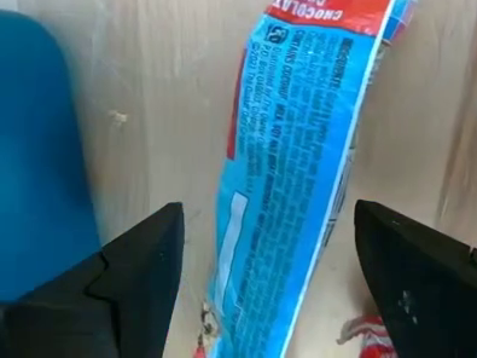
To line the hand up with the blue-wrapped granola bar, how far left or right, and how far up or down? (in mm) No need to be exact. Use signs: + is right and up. [+6, +16]
